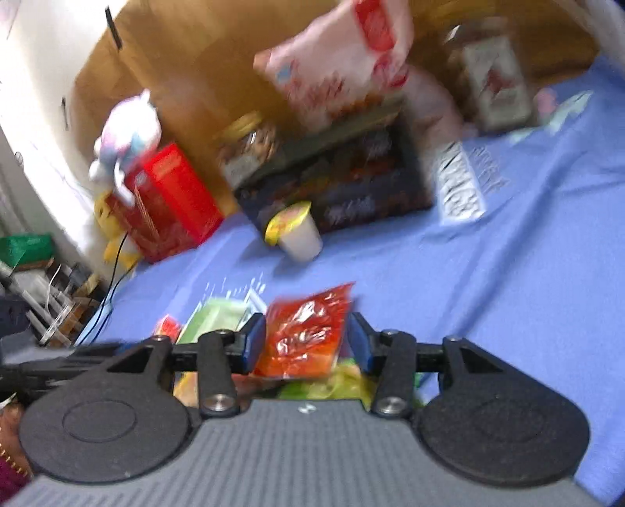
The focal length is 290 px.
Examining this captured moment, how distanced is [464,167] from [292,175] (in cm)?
17.6

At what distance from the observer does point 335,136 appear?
0.259 meters

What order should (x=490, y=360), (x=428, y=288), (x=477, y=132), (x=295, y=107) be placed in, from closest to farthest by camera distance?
(x=490, y=360) < (x=428, y=288) < (x=477, y=132) < (x=295, y=107)

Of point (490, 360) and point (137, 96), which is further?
point (137, 96)

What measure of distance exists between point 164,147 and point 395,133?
0.444 metres

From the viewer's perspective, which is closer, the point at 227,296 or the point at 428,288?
the point at 428,288

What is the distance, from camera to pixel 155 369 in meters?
0.065

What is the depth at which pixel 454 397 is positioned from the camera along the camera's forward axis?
5.3 cm

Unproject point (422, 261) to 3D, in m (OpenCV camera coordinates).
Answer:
(0.082, 0.008, 0.191)

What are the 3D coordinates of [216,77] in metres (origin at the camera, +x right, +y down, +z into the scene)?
(-0.154, -0.300, 0.422)

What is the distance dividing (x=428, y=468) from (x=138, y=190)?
56.5 cm

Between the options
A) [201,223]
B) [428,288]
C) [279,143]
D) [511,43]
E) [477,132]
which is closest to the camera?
[428,288]

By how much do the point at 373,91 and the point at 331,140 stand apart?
11.8cm

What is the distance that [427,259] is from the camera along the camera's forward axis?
0.189 metres

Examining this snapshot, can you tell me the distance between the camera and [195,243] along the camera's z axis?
52.0 centimetres

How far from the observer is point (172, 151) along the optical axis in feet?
1.620

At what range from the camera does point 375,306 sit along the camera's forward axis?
185 millimetres

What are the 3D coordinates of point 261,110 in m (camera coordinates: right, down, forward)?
(-0.075, -0.236, 0.448)

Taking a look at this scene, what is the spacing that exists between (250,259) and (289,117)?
24.8 cm

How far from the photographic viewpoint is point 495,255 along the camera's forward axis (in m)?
0.146

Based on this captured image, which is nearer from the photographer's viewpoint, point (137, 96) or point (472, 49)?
point (472, 49)

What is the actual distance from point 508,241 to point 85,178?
998mm

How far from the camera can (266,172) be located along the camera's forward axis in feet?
0.952
